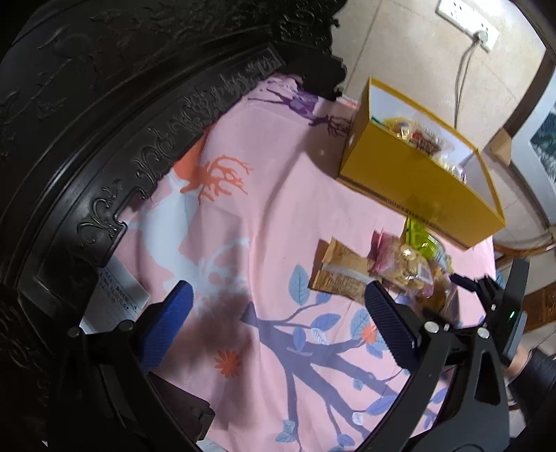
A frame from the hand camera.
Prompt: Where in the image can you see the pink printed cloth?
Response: (x=243, y=216)

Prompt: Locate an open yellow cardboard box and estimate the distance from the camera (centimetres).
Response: (x=414, y=181), 25.6 cm

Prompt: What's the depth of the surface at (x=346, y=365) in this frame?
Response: 19.8 cm

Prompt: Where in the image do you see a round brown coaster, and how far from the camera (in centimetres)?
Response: I can't tell, because I don't see any round brown coaster.

